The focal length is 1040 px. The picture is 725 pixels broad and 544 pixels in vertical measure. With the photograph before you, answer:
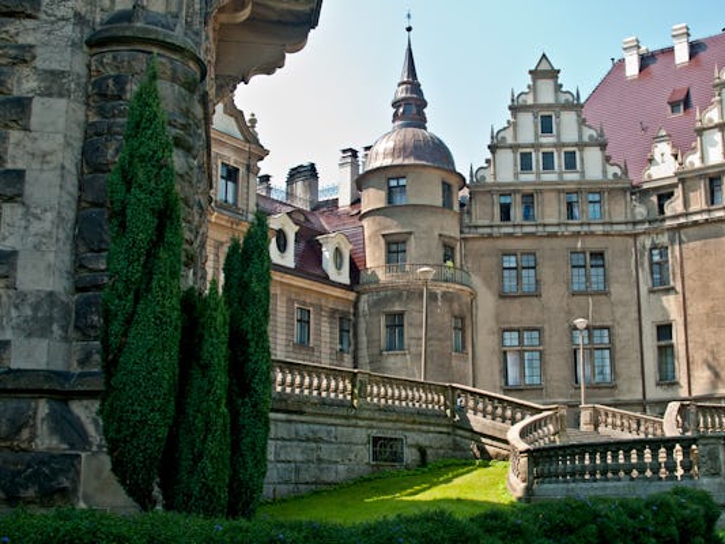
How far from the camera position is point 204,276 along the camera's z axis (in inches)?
544

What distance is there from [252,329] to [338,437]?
10.2m

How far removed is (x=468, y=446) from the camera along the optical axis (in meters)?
24.1

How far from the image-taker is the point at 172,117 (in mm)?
11332

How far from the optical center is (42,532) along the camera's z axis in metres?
6.77

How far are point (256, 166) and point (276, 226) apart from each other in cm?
229

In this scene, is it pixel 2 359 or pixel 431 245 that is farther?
pixel 431 245

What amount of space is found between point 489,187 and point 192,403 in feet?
98.2

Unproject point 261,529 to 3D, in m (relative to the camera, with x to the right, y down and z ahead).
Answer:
(-0.67, 1.74, 7.16)

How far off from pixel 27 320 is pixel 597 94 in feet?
128

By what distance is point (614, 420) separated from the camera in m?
25.2

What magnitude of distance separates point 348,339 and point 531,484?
19699 mm

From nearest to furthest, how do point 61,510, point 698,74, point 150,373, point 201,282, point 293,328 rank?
point 61,510 < point 150,373 < point 201,282 < point 293,328 < point 698,74

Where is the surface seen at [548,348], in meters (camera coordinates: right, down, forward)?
(6.88, 2.85, 38.06)

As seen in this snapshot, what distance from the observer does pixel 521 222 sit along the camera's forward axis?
3895 cm

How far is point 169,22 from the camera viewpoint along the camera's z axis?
38.2ft

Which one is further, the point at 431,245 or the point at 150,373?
the point at 431,245

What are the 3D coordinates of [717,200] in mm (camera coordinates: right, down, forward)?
(13040, -2634, 37248)

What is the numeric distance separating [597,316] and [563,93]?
867 centimetres

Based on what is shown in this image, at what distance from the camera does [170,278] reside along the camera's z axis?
34.0 ft

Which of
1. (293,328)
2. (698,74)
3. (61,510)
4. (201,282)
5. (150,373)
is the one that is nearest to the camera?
(61,510)

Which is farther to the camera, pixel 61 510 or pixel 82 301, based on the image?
pixel 82 301

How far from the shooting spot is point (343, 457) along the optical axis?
2158 cm
